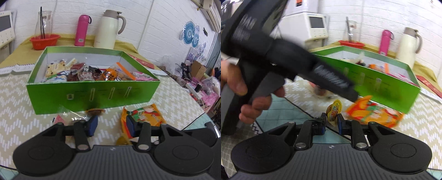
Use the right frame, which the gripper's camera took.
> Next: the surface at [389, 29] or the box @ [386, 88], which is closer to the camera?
box @ [386, 88]
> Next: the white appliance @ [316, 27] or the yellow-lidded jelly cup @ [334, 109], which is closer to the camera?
yellow-lidded jelly cup
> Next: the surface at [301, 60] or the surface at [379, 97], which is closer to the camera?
surface at [301, 60]
